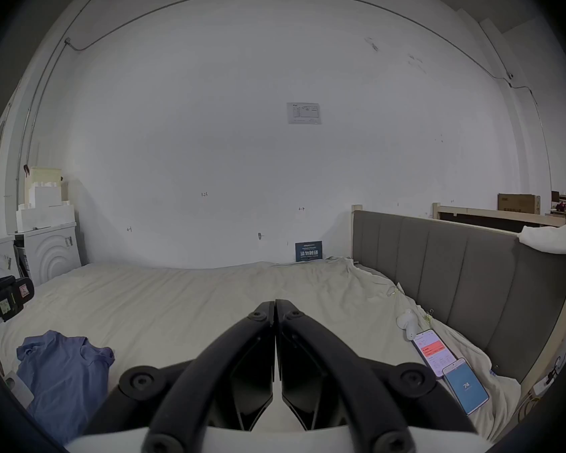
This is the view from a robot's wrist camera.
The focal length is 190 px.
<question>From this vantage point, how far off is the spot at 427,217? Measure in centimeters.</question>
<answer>127.2 cm</answer>
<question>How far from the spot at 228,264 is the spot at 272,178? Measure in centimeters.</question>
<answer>61.7 cm</answer>
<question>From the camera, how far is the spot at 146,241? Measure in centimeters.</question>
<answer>111.1 cm</answer>
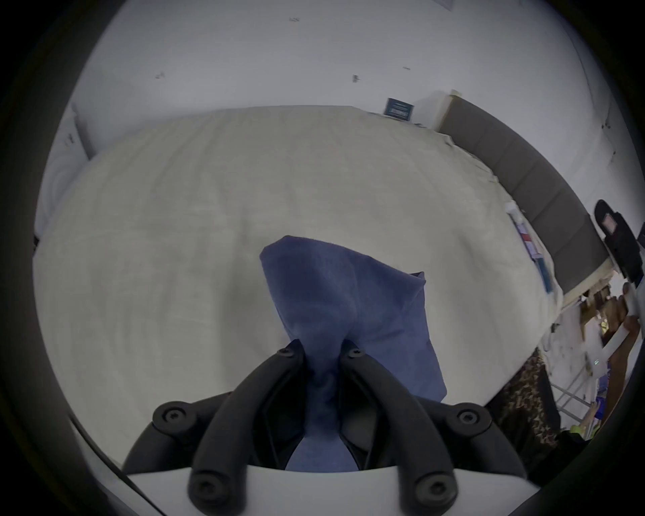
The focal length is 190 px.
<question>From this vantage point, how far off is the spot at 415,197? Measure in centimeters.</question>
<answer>38.8 cm</answer>
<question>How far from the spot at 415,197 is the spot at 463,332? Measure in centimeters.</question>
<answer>30.0 cm</answer>
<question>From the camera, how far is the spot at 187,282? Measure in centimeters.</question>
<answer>21.0 cm</answer>
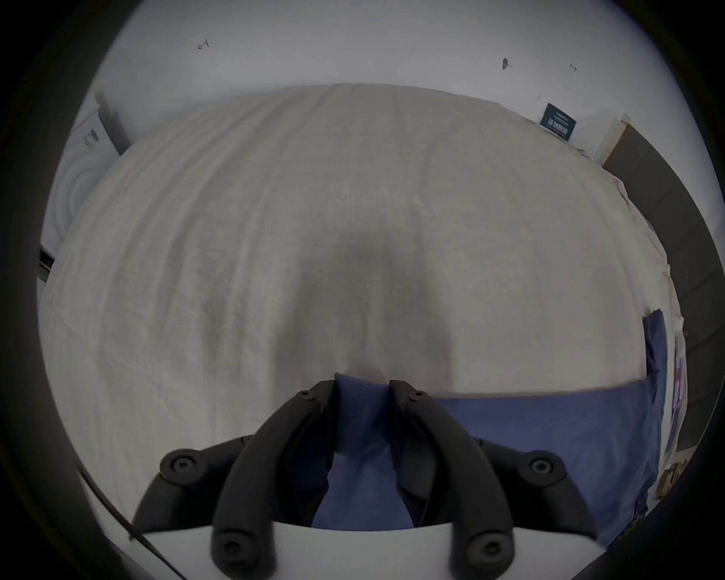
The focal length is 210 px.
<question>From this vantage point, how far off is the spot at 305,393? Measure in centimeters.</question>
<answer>9.0 cm</answer>
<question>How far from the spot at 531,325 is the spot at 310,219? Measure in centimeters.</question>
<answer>18.5 cm</answer>
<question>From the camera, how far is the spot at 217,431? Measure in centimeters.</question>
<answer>9.0 cm</answer>
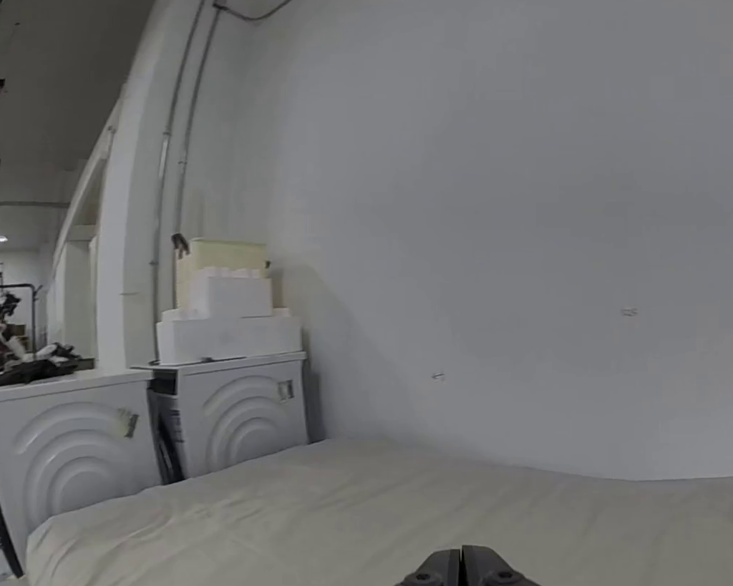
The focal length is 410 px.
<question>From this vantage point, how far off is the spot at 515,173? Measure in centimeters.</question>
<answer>120.1 cm</answer>
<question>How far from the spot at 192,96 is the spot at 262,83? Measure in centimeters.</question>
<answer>42.6 cm</answer>
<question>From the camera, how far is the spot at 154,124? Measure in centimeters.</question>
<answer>207.0 cm</answer>
